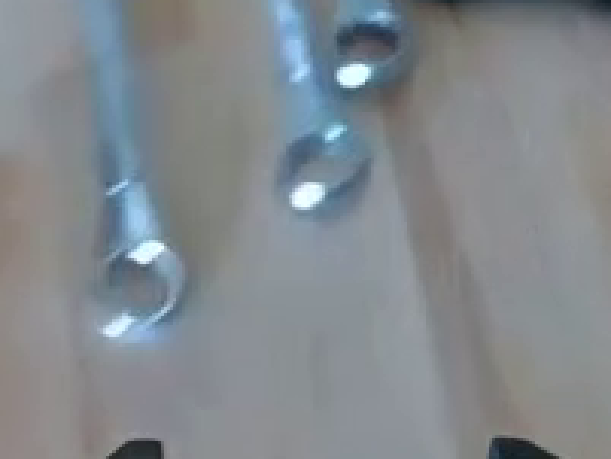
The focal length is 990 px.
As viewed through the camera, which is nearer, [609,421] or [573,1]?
[609,421]

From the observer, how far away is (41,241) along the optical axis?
25.9cm

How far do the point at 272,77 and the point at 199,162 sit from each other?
0.100 ft

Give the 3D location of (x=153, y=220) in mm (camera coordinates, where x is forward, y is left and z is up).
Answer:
(256, 40, 2)

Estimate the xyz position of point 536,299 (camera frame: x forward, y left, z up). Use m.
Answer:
(0.238, -0.055, -0.017)

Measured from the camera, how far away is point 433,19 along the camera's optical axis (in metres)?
0.269

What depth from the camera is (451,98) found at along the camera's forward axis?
10.24 inches

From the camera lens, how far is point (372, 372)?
0.236m

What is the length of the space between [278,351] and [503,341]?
0.054 m

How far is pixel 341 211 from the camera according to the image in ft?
0.827

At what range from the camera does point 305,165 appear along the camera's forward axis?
0.844 feet

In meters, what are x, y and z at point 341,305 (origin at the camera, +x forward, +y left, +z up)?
(0.243, -0.009, -0.019)

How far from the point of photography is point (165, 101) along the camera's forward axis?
0.886ft

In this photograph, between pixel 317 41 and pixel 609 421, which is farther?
pixel 317 41

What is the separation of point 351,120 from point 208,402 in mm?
82

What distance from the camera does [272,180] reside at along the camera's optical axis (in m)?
0.258

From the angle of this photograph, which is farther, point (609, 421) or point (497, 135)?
point (497, 135)

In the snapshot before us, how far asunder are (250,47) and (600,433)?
0.443 feet

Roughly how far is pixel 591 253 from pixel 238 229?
87mm

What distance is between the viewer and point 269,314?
24.4 cm

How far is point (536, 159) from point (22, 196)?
5.30 inches
